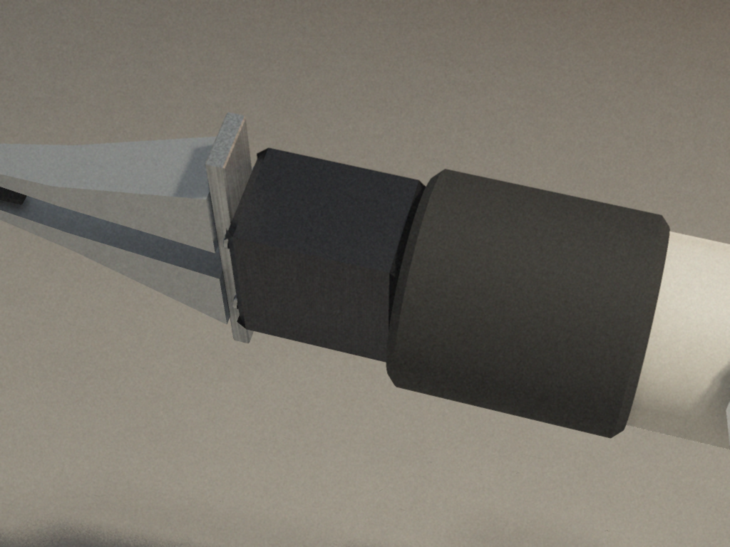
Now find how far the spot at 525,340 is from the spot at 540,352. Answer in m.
approx 0.005m

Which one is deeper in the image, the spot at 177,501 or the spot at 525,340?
The spot at 177,501 is farther.

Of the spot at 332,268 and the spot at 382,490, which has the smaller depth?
Closer: the spot at 332,268

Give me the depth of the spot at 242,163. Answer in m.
0.417m from the camera.

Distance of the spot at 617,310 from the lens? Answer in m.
The depth is 0.392m.

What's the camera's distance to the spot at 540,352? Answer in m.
Around 0.397m.

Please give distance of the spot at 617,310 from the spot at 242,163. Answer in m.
That's roughly 0.117m.

